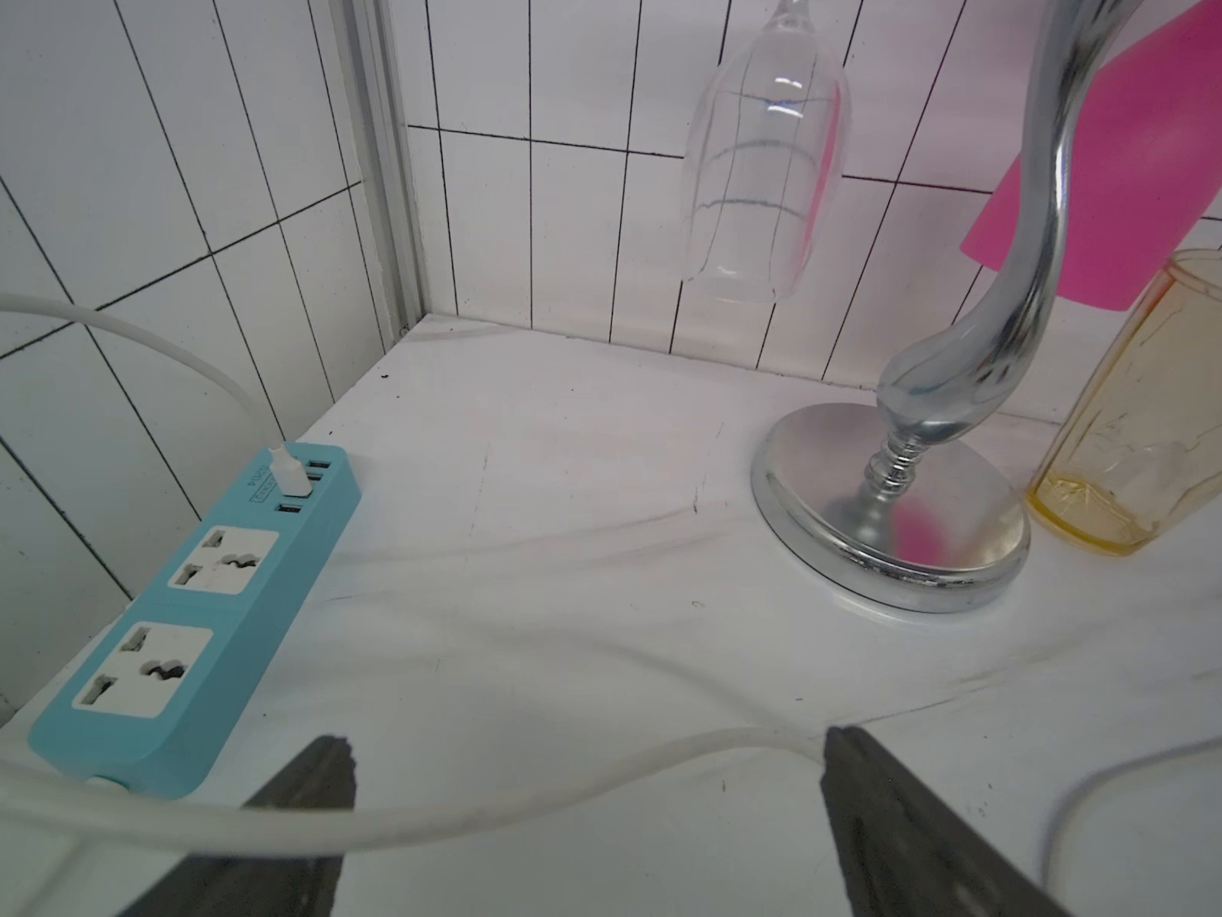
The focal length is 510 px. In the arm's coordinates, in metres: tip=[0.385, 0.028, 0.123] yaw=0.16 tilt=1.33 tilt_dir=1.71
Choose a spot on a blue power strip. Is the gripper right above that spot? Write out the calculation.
Blue power strip: pixel (191, 604)
Going straight down, the gripper lands at: (542, 901)
Offset right in the picture ≈ -0.149 m
Offset up in the picture ≈ 0.086 m
Picture right, in the arm's axes = (cos(yaw), sin(yaw)) = (cos(0.16), sin(0.16)) = (0.987, 0.159)
Picture up, in the arm's axes = (-sin(yaw), cos(yaw)) = (-0.159, 0.987)
Move = offset right · picture right + offset up · picture up = -0.149 · (0.987, 0.159) + 0.086 · (-0.159, 0.987) = (-0.161, 0.061) m
New position = tip + move = (0.385, 0.028) + (-0.161, 0.061) = (0.224, 0.089) m
Length of the move = √((-0.161)² + 0.061²) = 0.172 m
Lined up (within 0.02 m)? 0.172 ≥ 0.02, so no
